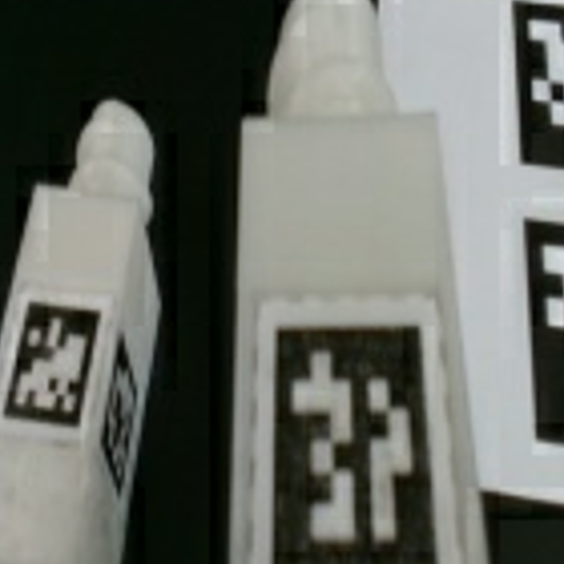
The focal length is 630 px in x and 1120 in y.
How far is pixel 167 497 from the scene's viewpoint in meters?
0.215

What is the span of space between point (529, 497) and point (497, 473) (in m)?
0.011

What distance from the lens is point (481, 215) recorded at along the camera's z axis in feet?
0.822

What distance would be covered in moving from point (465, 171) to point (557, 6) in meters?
0.077

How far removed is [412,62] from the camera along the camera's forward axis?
282mm

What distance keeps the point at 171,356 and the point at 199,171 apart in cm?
5.2

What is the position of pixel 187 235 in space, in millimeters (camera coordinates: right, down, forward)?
(-37, -10, 254)

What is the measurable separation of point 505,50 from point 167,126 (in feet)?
0.494

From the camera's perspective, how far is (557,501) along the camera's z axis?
8.19 inches

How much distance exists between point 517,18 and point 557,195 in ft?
0.201

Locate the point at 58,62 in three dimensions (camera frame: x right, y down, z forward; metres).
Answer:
(-0.099, -0.055, 0.290)

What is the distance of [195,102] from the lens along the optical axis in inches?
10.97

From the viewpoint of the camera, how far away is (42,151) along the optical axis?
271 millimetres

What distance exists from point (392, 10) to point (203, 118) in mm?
92

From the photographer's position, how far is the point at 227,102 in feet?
0.914

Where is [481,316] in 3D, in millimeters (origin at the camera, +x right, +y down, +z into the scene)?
(75, 7, 234)

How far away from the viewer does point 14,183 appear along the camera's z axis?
0.872 ft

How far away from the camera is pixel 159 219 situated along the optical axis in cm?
25.7
